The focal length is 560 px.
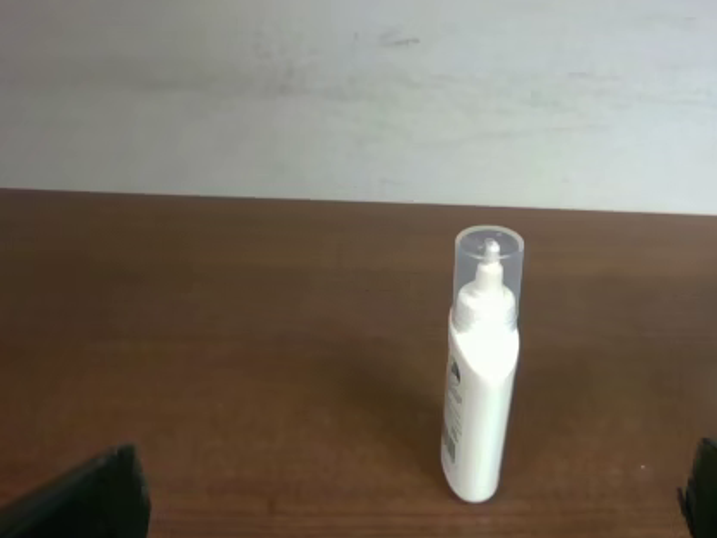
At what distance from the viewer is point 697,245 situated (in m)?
0.522

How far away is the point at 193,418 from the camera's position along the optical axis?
0.347 metres

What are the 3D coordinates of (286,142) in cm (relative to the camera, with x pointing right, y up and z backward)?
(-7.4, 13.4, -60.6)

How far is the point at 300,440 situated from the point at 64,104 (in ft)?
1.581

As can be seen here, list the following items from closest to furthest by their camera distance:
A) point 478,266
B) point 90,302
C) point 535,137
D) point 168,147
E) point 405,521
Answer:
point 478,266 → point 405,521 → point 90,302 → point 535,137 → point 168,147

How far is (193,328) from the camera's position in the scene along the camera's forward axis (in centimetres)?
42.8

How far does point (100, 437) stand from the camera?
0.337 metres

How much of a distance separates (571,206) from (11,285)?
53.7 cm

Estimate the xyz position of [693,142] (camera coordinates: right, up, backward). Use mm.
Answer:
(350, 133, -548)

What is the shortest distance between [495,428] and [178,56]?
494mm

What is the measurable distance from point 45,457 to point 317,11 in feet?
1.406

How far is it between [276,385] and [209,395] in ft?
0.136

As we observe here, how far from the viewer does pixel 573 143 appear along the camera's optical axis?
0.566 metres

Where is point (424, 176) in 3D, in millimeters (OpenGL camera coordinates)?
(73, 100, -606)

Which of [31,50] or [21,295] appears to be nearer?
[21,295]

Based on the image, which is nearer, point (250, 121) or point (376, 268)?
point (376, 268)

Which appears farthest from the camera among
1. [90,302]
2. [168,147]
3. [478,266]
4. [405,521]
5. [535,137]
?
[168,147]

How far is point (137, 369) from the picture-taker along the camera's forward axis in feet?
1.275

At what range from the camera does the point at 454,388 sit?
25.3cm

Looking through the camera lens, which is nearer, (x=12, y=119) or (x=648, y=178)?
(x=648, y=178)

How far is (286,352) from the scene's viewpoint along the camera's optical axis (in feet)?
1.309

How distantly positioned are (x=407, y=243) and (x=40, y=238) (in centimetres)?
34.8

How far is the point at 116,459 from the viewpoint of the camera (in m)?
0.092
